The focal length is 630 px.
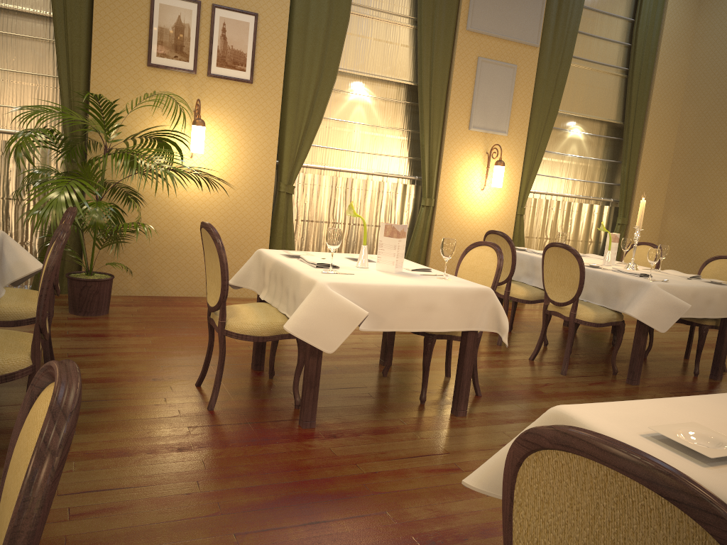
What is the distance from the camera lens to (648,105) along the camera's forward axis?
7927mm

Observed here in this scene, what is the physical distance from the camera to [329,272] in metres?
3.27

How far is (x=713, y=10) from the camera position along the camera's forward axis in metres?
7.77

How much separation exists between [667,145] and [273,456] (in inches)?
288

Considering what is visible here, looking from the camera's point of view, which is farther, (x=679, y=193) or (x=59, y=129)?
(x=679, y=193)

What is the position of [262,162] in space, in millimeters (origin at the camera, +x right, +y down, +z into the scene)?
(-957, -1038, 5956)

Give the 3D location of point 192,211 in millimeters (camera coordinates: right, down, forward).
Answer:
(-1564, -556, 5766)

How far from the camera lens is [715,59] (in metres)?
7.72

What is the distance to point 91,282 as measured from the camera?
187 inches

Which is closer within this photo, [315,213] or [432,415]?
[432,415]

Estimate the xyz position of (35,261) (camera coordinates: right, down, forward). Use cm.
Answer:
(-187, -6, 360)

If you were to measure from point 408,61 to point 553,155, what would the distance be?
90.9 inches

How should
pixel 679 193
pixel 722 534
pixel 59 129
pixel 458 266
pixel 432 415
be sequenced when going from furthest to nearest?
1. pixel 679 193
2. pixel 59 129
3. pixel 458 266
4. pixel 432 415
5. pixel 722 534

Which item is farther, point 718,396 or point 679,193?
point 679,193

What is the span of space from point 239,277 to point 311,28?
10.1 ft

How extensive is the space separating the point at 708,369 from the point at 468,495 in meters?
3.60

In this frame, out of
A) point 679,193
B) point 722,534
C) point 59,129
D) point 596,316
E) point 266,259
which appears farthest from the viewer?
point 679,193

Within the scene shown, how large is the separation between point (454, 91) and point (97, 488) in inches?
215

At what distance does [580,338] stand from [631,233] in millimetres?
2894

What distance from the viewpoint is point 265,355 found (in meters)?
4.29

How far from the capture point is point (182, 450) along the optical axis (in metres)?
2.77

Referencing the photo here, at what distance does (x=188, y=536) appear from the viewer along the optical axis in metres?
2.14

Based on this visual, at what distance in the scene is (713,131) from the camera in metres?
7.71
